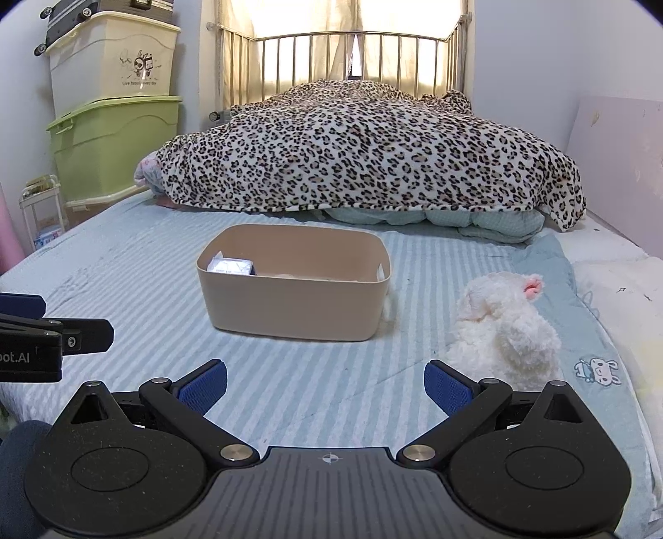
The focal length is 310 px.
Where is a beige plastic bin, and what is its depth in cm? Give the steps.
Pixel: (296, 307)
Edge pixels: (197, 273), (388, 289)
Apparent span = sqrt((388 - 197)**2 + (289 - 273)**2) = 192 px
Physical span ~ 28.2 cm
Depth = focal length * physical span / apparent span = 310 * 28.2 / 192 = 45.5 cm
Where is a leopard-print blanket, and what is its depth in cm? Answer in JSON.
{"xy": [365, 149], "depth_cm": 80.6}
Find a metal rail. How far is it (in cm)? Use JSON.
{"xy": [352, 32], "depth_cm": 158.2}
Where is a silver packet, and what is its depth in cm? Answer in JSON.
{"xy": [230, 265], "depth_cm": 43.9}
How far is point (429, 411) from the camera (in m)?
0.367
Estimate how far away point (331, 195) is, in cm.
88.3
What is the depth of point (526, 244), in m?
0.847
